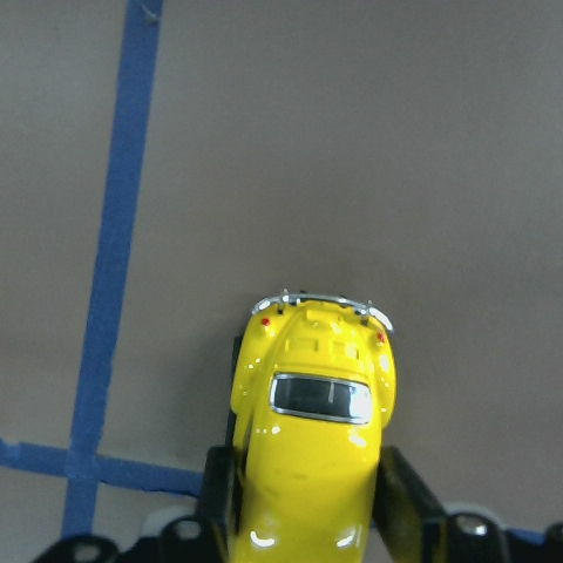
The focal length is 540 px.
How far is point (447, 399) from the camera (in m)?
0.175
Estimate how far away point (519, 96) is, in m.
0.160
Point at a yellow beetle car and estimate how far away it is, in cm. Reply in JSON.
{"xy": [313, 392], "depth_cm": 14.2}
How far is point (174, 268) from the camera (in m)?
0.168
